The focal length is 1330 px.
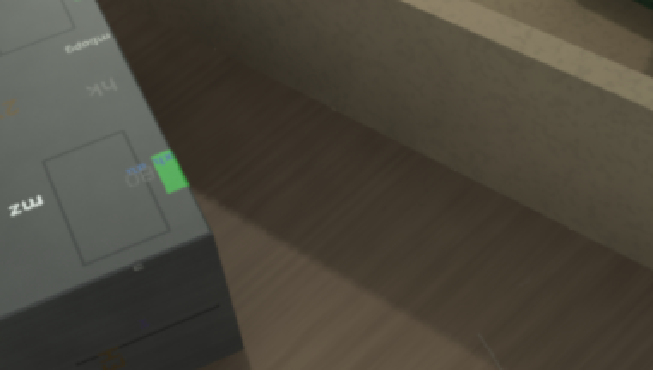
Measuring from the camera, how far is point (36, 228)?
413 millimetres

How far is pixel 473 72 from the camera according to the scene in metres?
0.448

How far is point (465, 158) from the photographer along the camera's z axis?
485 mm

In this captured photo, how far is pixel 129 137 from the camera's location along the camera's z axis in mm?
434

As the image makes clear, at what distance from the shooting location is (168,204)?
41.4 centimetres

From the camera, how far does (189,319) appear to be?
1.407 feet
